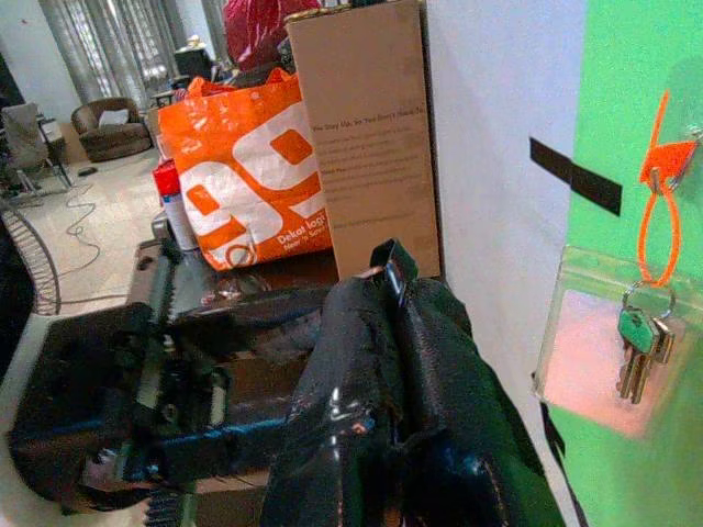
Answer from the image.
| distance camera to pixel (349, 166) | 0.609m. |
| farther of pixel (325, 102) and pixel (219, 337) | Pixel (325, 102). |
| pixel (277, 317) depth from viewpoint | 0.143m. |
